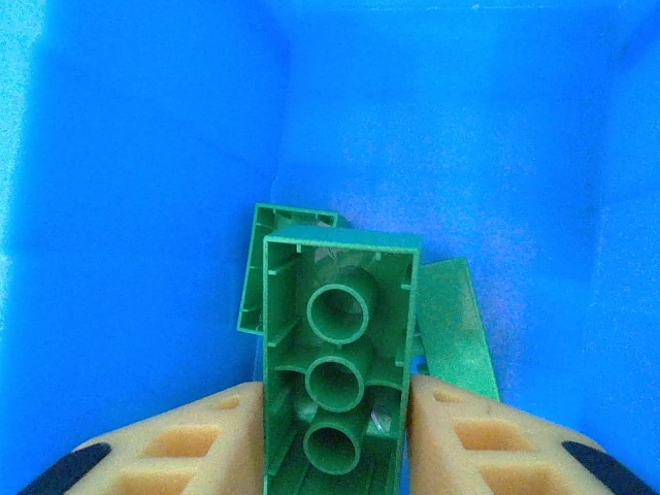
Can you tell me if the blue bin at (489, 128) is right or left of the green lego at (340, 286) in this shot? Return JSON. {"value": "right"}
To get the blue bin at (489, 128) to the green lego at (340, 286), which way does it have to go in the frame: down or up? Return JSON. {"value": "down"}
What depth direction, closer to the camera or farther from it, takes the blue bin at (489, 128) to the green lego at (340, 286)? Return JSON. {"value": "closer"}
